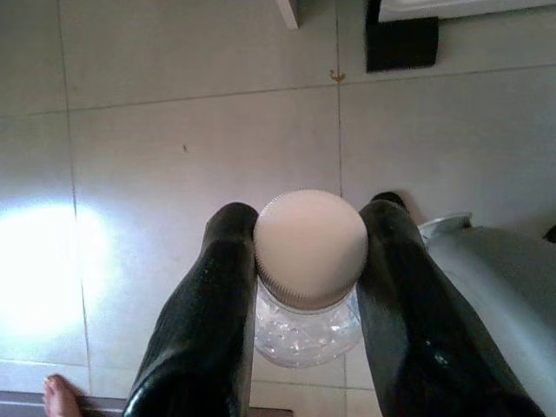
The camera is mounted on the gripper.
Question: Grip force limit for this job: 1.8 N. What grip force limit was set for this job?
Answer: 1.8 N

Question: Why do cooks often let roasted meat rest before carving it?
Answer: Resting helps the meat hold on to its juices when it is cut.

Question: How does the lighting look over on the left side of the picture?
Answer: Bright, washed-out glare

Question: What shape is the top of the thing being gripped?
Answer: It is round, like a flat disc.

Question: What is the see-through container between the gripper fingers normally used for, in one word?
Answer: Storage

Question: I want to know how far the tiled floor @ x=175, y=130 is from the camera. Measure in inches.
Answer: 27.5 inches

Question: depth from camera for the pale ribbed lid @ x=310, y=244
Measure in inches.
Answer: 3.3 inches

